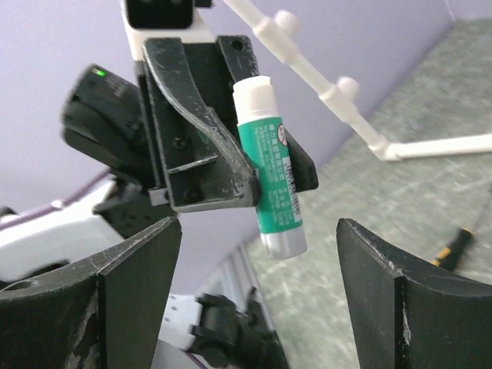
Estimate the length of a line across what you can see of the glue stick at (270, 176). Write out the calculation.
Real span ≈ 7.7 cm
Endpoints: (250, 77), (288, 258)
Apparent span = √((288 − 250)² + (258 − 77)²) = 185 px
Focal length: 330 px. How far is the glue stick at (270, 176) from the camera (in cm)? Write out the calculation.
Depth = focal length × real span / apparent span = 330 × 7.7 / 185 = 13.7 cm
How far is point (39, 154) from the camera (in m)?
0.66
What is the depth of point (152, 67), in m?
0.18
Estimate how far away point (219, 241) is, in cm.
81.5
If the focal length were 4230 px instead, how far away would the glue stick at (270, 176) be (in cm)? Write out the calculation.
Depth = focal length × real span / apparent span = 4230 × 7.7 / 185 = 176.1 cm
